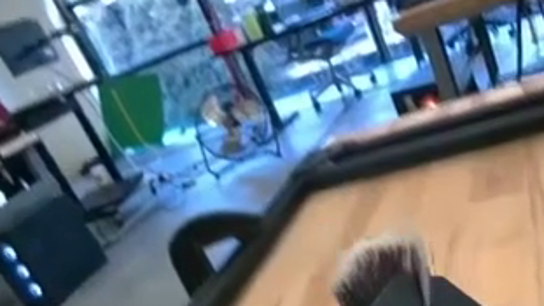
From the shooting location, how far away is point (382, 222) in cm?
46.3

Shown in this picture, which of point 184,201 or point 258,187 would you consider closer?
point 258,187

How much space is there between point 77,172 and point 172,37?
126.2cm

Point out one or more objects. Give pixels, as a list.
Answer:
- pale bristle tuft [382, 261]

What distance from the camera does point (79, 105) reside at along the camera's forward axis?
4.05m

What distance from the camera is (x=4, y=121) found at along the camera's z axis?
142.34 inches

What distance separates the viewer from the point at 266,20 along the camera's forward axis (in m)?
3.83

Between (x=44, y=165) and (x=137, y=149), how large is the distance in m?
0.95

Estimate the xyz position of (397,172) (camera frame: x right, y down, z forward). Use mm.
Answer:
(126, 19, 555)

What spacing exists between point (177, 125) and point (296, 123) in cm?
104.6

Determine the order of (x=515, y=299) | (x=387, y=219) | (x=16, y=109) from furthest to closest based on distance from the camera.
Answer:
1. (x=16, y=109)
2. (x=387, y=219)
3. (x=515, y=299)

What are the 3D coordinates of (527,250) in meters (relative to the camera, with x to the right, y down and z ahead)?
(0.162, 0.062, 0.336)

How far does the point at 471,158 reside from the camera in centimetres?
50.9

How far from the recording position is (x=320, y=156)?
64.7cm

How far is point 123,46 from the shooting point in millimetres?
4873

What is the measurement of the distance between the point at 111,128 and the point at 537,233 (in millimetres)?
4445

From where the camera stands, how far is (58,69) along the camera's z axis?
4079 mm

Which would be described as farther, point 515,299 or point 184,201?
point 184,201
